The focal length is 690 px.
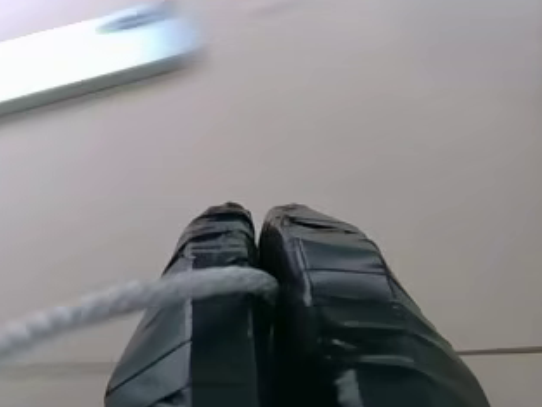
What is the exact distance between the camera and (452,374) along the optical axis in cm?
6.6

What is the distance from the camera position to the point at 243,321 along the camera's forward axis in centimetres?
6.8

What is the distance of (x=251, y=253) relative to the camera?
82 millimetres

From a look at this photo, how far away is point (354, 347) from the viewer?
0.213 feet

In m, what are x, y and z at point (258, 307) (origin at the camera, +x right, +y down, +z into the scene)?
(-0.001, 0.011, 0.073)

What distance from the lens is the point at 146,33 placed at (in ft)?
1.07

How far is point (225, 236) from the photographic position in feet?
0.27

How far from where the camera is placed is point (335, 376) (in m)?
0.06

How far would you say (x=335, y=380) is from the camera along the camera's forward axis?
6.2cm

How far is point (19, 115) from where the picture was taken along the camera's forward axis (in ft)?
0.94

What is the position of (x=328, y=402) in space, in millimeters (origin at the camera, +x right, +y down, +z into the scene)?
(5, 18, 63)
